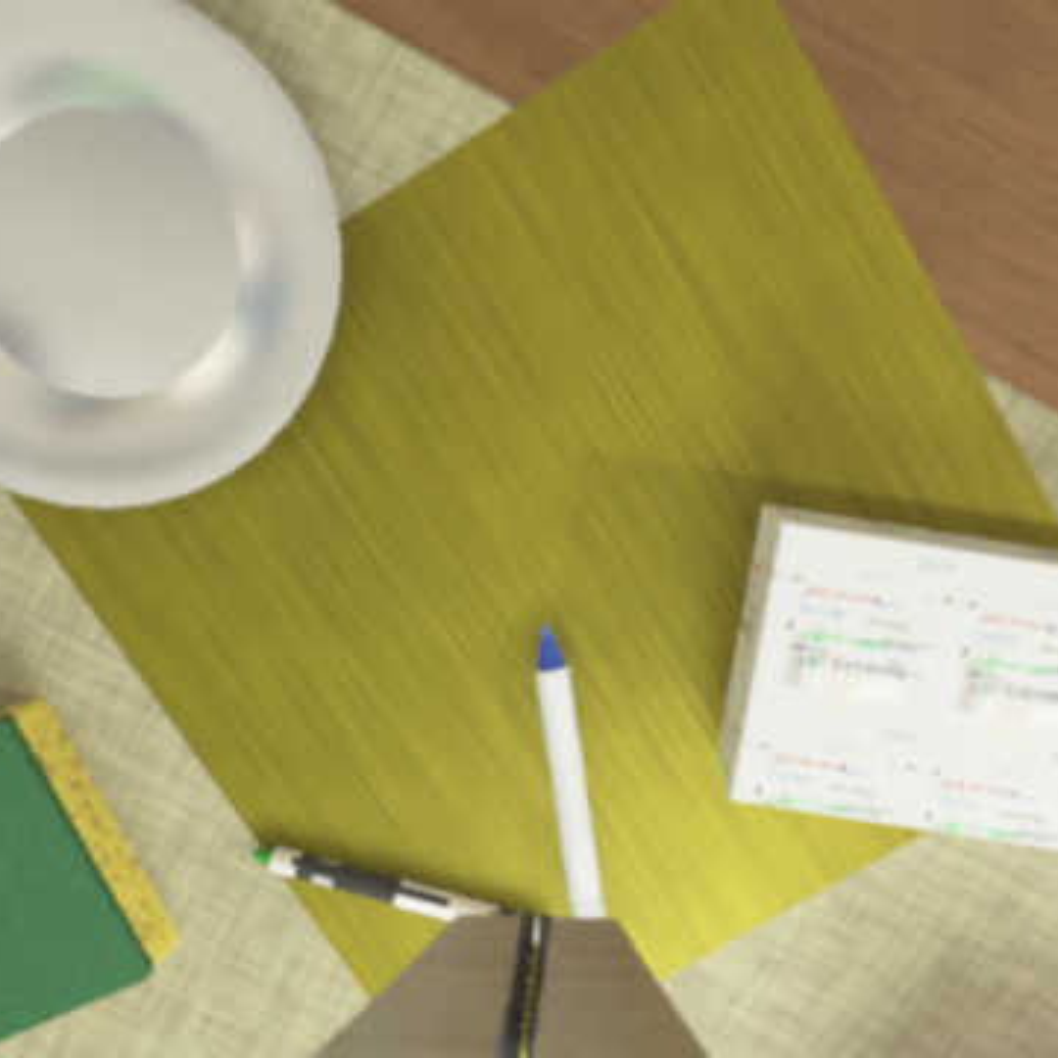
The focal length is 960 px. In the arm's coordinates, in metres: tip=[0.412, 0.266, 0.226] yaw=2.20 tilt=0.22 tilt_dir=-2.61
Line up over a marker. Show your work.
Marker: at (568, 780)
Where the gripper would land: (590, 552)
Offset right in the picture ≈ -0.007 m
Offset up in the picture ≈ -0.077 m
Picture right, in the arm's axes = (cos(yaw), sin(yaw)) = (cos(2.20), sin(2.20)) = (-0.589, 0.808)
Picture up, in the arm's axes = (-sin(yaw), cos(yaw)) = (-0.808, -0.589)
Move = offset right × picture right + offset up × picture up = -0.007 × (-0.589, 0.808) + (-0.077) × (-0.808, -0.589) = (0.066, 0.040) m
Goal = tip + move = (0.412, 0.266) + (0.066, 0.040) = (0.478, 0.306) m
Length of the move = √(0.066² + 0.040²) = 0.077 m
Lined up already (within 0.02 m)? 0.077 ≥ 0.02, so no
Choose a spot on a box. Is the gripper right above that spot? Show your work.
Box: at (1021, 692)
Where the gripper would land: (590, 552)
Offset right in the picture ≈ 0.134 m
Offset up in the picture ≈ -0.034 m
Picture right, in the arm's axes = (cos(yaw), sin(yaw)) = (cos(2.20), sin(2.20)) = (-0.589, 0.808)
Picture up, in the arm's axes = (-sin(yaw), cos(yaw)) = (-0.808, -0.589)
Move = offset right × picture right + offset up × picture up = 0.134 × (-0.589, 0.808) + (-0.034) × (-0.808, -0.589) = (-0.051, 0.128) m
Goal = tip + move = (0.412, 0.266) + (-0.051, 0.128) = (0.361, 0.394) m
Length of the move = √((-0.051)² + 0.128²) = 0.138 m
Lined up (within 0.02 m)? 0.138 ≥ 0.02, so no
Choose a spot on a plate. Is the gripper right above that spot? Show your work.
Plate: at (83, 245)
Where the gripper would land: (590, 552)
Offset right in the picture ≈ -0.163 m
Offset up in the picture ≈ 0.099 m
Picture right, in the arm's axes = (cos(yaw), sin(yaw)) = (cos(2.20), sin(2.20)) = (-0.589, 0.808)
Picture up, in the arm's axes = (-sin(yaw), cos(yaw)) = (-0.808, -0.589)
Move = offset right × picture right + offset up × picture up = -0.163 × (-0.589, 0.808) + 0.099 × (-0.808, -0.589) = (0.016, -0.190) m
Goal = tip + move = (0.412, 0.266) + (0.016, -0.190) = (0.428, 0.076) m
Length of the move = √(0.016² + (-0.190)²) = 0.191 m
Lined up (within 0.02 m)? 0.191 ≥ 0.02, so no
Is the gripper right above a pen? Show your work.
Pen: at (374, 886)
Where the gripper would land: (590, 552)
Offset right in the picture ≈ -0.074 m
Offset up in the picture ≈ -0.119 m
Picture right, in the arm's axes = (cos(yaw), sin(yaw)) = (cos(2.20), sin(2.20)) = (-0.589, 0.808)
Picture up, in the arm's axes = (-sin(yaw), cos(yaw)) = (-0.808, -0.589)
Move = offset right × picture right + offset up × picture up = -0.074 × (-0.589, 0.808) + (-0.119) × (-0.808, -0.589) = (0.140, 0.010) m
Goal = tip + move = (0.412, 0.266) + (0.140, 0.010) = (0.552, 0.276) m
Length of the move = √(0.140² + 0.010²) = 0.140 m
Lined up (within 0.02 m)? 0.140 ≥ 0.02, so no
